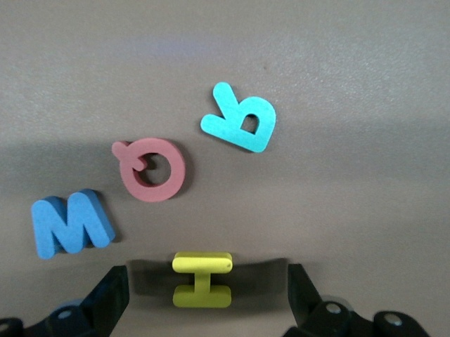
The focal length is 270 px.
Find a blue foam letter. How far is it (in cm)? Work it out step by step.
Pixel: (63, 227)
Edge pixels: (34, 230), (105, 215)
Span in the image = √((105 - 34)² + (230 - 215)²) = 73 px
Physical span ≈ 3.6 cm
Distance from the camera = focal length · physical span / span in the image = 270 · 3.6 / 73 = 13.3 cm
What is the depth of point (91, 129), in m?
0.139
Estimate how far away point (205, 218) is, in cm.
14.7
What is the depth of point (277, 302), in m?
0.154
